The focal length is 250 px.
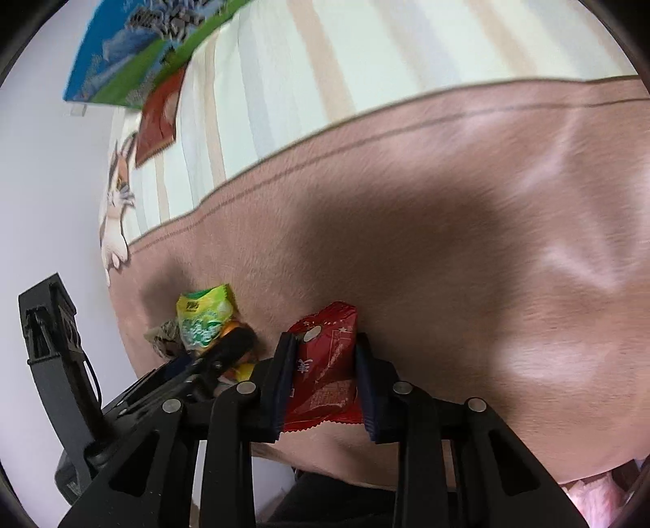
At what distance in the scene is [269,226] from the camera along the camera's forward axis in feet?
0.413

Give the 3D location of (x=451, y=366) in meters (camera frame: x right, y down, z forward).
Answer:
(0.062, 0.044, 0.104)

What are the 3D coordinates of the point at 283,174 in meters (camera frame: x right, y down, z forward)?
(-0.021, -0.051, 0.114)

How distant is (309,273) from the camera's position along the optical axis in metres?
0.124

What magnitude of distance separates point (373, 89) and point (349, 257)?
7.9 centimetres

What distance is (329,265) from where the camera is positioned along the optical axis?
11.8 cm

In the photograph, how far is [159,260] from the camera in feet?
0.622

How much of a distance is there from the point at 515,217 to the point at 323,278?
0.094 meters

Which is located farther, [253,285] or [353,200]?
[253,285]

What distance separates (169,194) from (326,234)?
14.5 centimetres

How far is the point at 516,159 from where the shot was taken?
6.9 centimetres

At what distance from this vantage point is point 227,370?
134 millimetres

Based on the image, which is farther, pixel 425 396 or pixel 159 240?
pixel 159 240

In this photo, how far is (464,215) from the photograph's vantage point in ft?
0.281

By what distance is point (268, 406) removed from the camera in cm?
6.7

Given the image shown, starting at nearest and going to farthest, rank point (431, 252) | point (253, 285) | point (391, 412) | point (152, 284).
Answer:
point (391, 412), point (431, 252), point (253, 285), point (152, 284)

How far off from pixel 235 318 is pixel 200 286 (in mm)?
40

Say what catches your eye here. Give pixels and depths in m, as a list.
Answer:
- red snack packet (325, 361): 0.101 m
